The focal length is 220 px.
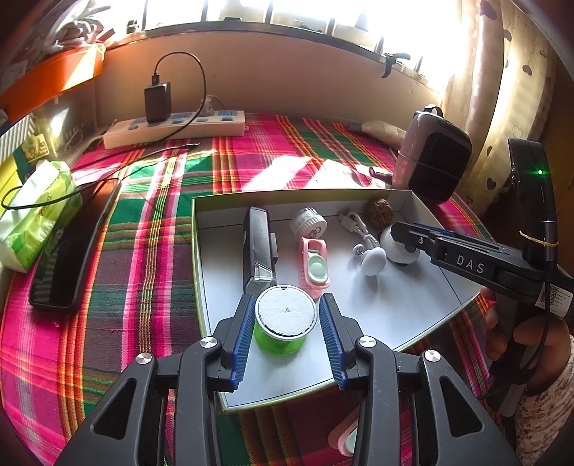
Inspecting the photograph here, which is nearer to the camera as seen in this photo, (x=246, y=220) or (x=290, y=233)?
(x=246, y=220)

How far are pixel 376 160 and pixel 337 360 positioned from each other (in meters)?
0.376

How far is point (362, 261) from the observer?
171mm

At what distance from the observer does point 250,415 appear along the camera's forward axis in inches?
3.92

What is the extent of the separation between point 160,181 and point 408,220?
29.8cm

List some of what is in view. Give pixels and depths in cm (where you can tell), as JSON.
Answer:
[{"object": "green tissue pack", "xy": [32, 214]}, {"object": "white cap", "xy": [309, 222], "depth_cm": 17.3}, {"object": "white cable", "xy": [359, 229]}, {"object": "charger", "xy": [158, 103], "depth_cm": 25.4}, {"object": "pink clip", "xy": [315, 267], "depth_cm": 14.9}, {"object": "black phone", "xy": [68, 247]}]

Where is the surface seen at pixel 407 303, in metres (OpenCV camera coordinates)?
(0.106, 0.052, 0.168)

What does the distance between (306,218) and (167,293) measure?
0.121 m

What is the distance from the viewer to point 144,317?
12.3cm

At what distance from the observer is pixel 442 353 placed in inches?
5.54

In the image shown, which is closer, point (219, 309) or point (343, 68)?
point (219, 309)

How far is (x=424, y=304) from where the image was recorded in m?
0.170

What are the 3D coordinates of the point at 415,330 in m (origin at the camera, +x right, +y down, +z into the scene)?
(0.106, 0.072, 0.151)

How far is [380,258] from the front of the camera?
16.9 centimetres

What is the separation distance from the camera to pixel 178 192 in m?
0.208

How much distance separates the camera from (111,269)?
138 millimetres

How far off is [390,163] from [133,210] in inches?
16.31

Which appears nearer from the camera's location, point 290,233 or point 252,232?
point 252,232
